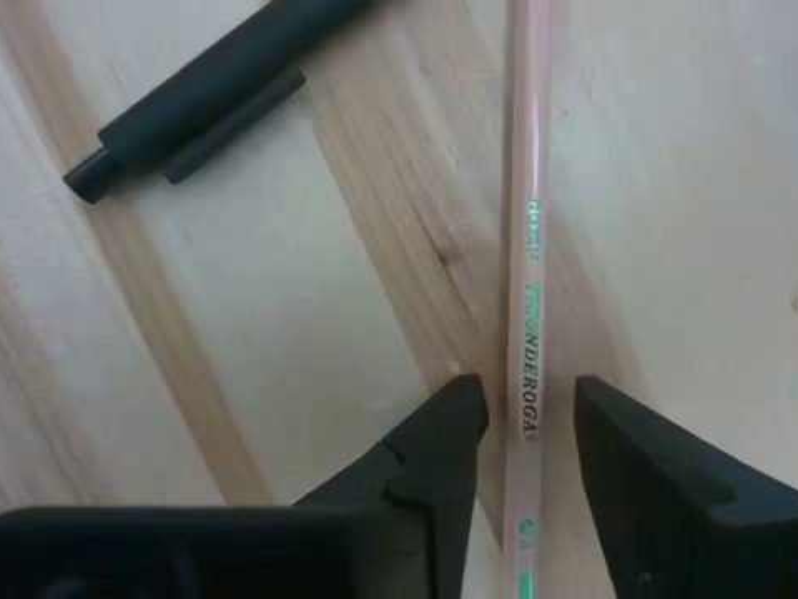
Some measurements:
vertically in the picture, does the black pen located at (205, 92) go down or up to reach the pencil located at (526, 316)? Down.
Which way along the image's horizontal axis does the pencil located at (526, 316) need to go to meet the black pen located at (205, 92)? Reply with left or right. Left.
